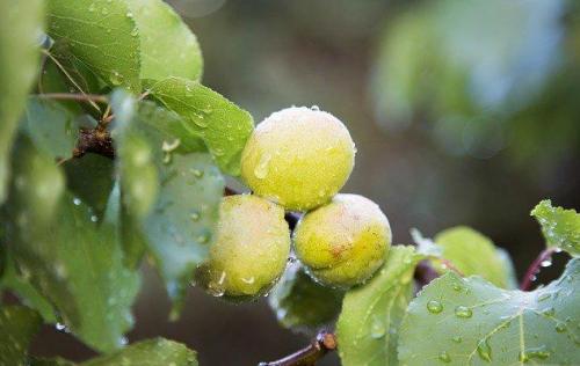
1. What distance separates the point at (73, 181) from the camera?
about 14.6 inches
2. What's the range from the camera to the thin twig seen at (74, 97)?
about 13.1 inches
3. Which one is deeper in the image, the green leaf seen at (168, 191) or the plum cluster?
the plum cluster
